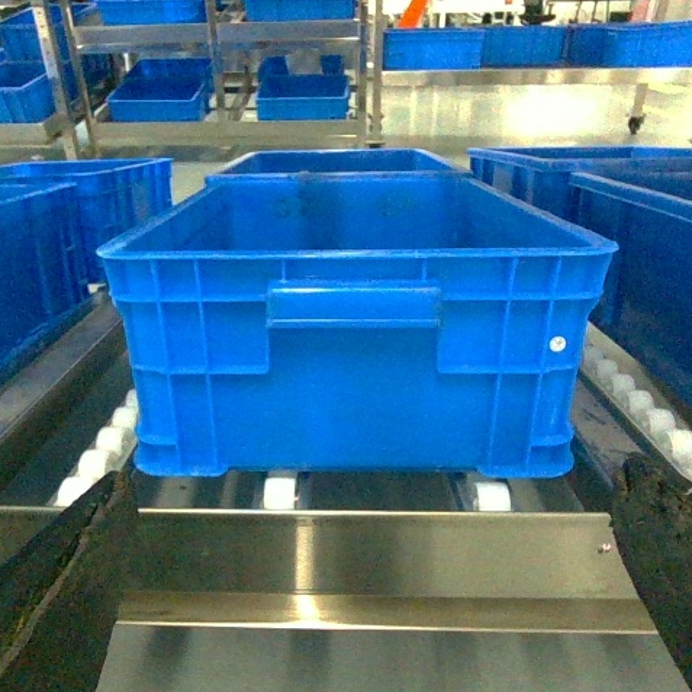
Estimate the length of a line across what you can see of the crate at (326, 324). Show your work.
Physical span ≈ 29.1 cm
Endpoints: (125, 324), (585, 326)
Span in the image = √((585 - 125)² + (326 - 324)²) = 460 px
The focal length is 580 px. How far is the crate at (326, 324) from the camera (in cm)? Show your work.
Distance from the camera = focal length × physical span / span in the image = 580 × 29.1 / 460 = 36.7 cm
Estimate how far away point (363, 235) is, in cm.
75.6
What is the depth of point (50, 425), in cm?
50.3
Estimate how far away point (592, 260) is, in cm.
35.2
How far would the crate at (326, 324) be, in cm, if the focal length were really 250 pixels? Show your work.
Distance from the camera = focal length × physical span / span in the image = 250 × 29.1 / 460 = 15.8 cm
